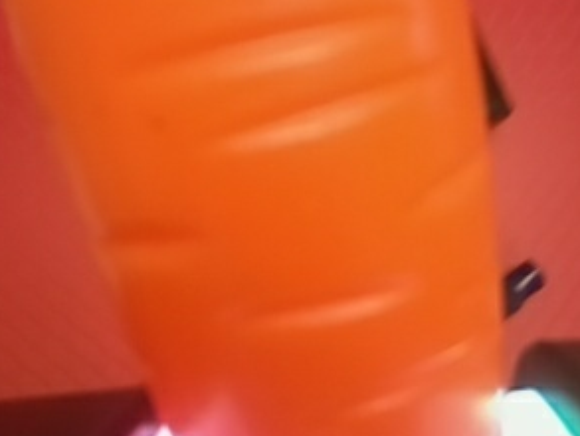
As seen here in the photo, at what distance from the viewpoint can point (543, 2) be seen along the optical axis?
0.864ft

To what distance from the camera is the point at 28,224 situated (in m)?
0.259

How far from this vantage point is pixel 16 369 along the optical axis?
0.837 feet

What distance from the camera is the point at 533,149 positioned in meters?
0.260

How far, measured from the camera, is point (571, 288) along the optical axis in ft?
0.839

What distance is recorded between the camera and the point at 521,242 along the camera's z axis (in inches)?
10.12

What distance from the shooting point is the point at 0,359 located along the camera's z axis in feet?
0.838

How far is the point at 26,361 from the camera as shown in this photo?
0.255 metres

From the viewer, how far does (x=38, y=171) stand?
26.0 centimetres
